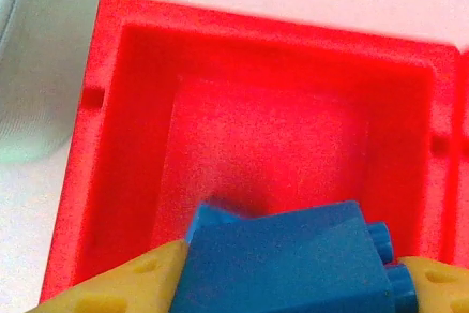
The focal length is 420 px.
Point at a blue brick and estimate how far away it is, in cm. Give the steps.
Position in the image: (278, 289)
Opposite edges: (177, 288), (413, 288)
Size in pixels = 413 - 177 = 236 px
Actual size: about 4.1 cm
Distance from the camera = focal length * actual size / size in pixels = 420 * 4.1 / 236 = 7.3 cm
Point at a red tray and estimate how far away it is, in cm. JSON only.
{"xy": [274, 44], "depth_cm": 13.7}
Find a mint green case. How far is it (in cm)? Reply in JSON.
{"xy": [5, 1], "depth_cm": 12.8}
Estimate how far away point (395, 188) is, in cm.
16.0
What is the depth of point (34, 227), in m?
0.198
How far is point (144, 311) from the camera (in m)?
0.065
